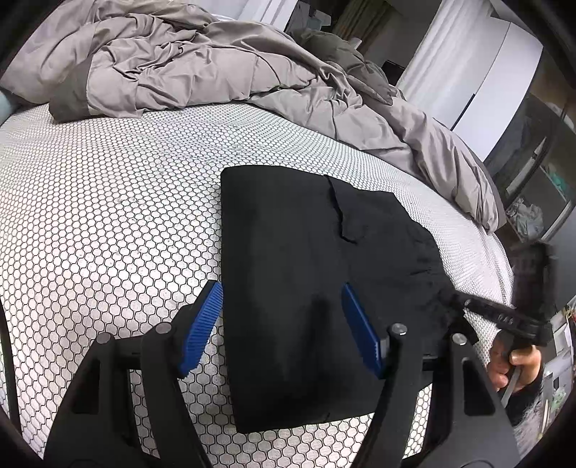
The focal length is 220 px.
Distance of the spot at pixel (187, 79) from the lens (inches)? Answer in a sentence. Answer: The spot at pixel (187, 79) sits 14.6 in from the camera.
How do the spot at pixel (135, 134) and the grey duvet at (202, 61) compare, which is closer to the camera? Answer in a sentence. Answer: Of the two, the spot at pixel (135, 134) and the grey duvet at (202, 61), the one nearest the camera is the spot at pixel (135, 134).
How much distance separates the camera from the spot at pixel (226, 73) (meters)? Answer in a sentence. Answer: The range from the camera to the spot at pixel (226, 73) is 0.417 m.
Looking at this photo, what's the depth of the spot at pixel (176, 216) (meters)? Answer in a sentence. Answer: The spot at pixel (176, 216) has a depth from the camera of 0.221 m.
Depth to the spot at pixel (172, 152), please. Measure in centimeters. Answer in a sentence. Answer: From where the picture was taken, the spot at pixel (172, 152) is about 28.6 cm away.
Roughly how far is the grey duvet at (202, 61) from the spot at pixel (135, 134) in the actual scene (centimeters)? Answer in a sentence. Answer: A straight line from the grey duvet at (202, 61) to the spot at pixel (135, 134) would be 27.6 cm long.
